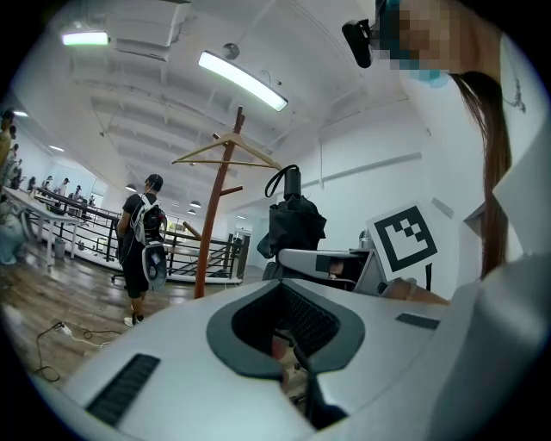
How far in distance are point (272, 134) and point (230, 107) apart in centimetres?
103.2

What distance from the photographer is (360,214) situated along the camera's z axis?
1286mm

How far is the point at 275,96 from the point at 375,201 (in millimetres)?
1675

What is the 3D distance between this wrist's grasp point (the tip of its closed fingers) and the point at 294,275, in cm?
7.0

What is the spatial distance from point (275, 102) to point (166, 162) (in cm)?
414.0

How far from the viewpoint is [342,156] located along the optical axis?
155.6 cm

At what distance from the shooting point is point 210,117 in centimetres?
198.1

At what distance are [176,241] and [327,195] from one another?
2917mm

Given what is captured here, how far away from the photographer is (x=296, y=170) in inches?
9.93

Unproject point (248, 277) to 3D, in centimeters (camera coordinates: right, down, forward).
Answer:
(-70.4, 149.6, 303.8)

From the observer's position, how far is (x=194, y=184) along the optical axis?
4.303 metres

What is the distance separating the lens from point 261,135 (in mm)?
2568

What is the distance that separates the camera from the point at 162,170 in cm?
343.9

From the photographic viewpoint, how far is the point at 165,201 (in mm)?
3928

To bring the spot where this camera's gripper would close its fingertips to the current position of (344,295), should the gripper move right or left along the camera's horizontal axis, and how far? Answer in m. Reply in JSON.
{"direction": "right", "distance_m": 0.036}

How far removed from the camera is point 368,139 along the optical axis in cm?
127.9

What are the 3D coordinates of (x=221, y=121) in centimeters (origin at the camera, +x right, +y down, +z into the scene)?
(-108.2, -191.7, 209.9)

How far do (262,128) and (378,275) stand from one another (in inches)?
119.02

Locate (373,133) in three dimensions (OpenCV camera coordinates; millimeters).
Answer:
(1210, -1067, 1230)

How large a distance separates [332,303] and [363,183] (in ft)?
5.397

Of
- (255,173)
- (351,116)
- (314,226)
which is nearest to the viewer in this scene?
(314,226)

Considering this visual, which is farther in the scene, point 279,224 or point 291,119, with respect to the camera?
point 291,119

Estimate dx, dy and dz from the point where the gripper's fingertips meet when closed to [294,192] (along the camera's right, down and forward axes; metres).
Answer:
(0.025, -0.101, 0.128)

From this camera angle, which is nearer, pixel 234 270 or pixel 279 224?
pixel 279 224

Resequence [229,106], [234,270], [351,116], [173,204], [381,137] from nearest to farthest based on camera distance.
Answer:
[381,137]
[351,116]
[229,106]
[234,270]
[173,204]

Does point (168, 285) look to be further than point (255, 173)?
No

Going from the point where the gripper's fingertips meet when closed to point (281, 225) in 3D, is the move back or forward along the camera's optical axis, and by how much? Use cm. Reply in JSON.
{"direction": "forward", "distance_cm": 8.3}
